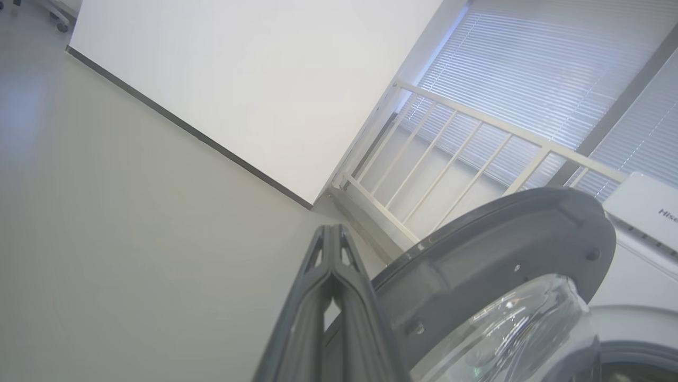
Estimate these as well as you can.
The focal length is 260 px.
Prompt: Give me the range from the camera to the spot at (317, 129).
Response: approximately 139.4 centimeters

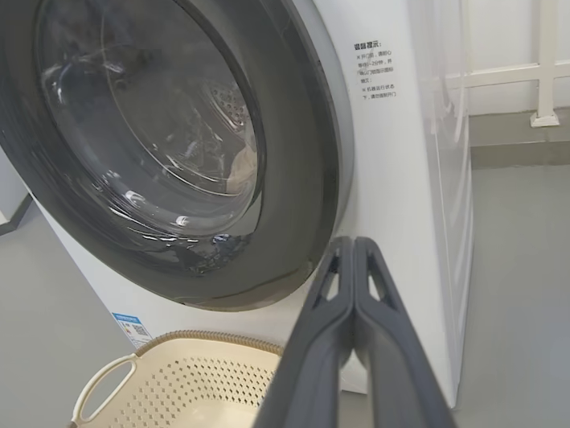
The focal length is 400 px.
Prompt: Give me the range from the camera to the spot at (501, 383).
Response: approximately 51.3 centimeters

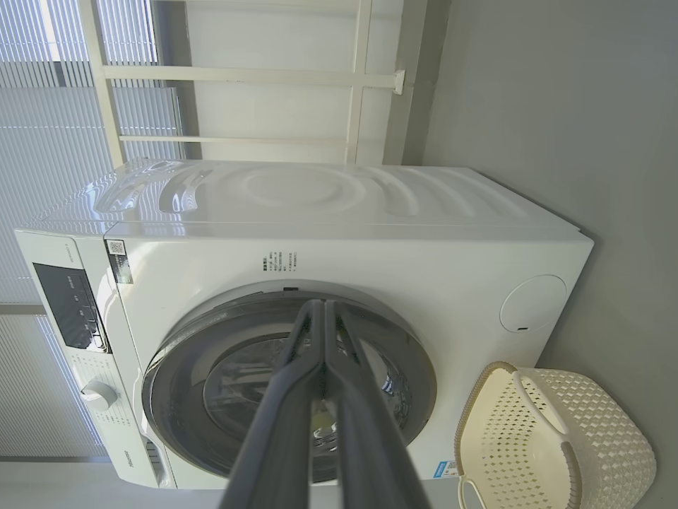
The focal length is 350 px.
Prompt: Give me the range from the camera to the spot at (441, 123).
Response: approximately 102.7 centimeters

